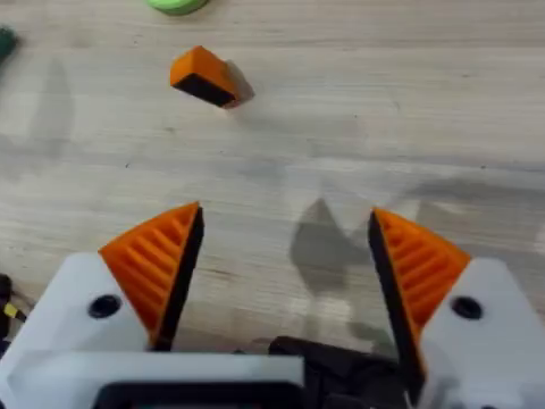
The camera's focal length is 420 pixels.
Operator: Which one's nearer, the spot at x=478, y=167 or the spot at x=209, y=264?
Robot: The spot at x=478, y=167.
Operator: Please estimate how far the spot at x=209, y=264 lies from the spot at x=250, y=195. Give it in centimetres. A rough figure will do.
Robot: 7 centimetres.
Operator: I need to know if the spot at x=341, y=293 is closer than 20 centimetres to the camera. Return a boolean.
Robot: False
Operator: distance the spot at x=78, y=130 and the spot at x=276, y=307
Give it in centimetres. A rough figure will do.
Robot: 26 centimetres.
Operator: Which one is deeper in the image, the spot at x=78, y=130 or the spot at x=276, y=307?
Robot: The spot at x=78, y=130.
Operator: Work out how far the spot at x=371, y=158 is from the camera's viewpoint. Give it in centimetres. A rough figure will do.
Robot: 33 centimetres.
